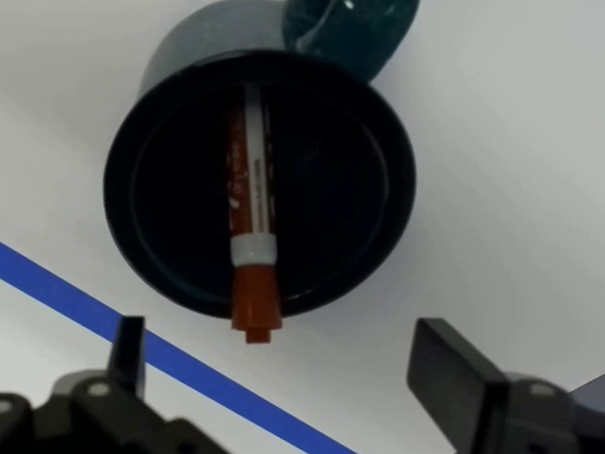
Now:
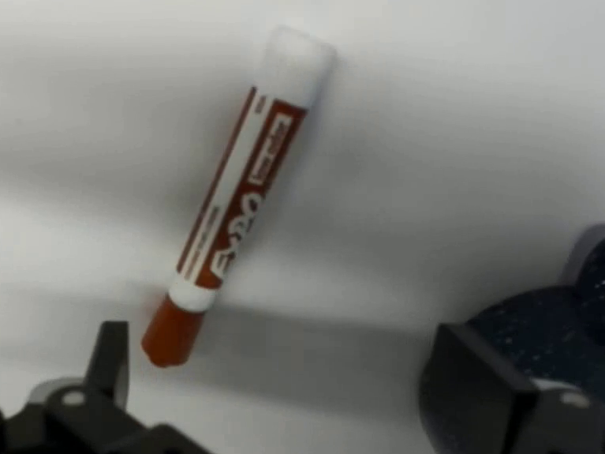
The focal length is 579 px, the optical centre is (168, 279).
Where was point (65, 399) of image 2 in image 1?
on the gripper
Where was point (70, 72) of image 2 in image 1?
out of view
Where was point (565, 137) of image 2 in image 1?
out of view
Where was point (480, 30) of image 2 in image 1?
out of view
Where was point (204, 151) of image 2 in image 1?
out of view
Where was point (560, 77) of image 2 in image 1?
out of view
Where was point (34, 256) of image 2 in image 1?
out of view
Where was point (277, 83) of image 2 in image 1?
out of view
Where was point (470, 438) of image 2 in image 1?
on the gripper
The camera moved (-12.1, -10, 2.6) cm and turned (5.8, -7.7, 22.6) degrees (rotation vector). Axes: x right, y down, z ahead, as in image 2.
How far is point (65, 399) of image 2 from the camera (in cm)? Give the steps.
Match in image 1: it moves with the camera, so can't triangulate
Depth by eye ≈ 11.5 cm
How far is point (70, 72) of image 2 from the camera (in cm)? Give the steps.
Match in image 1: out of view, so can't triangulate
Depth by eye ≈ 17.0 cm
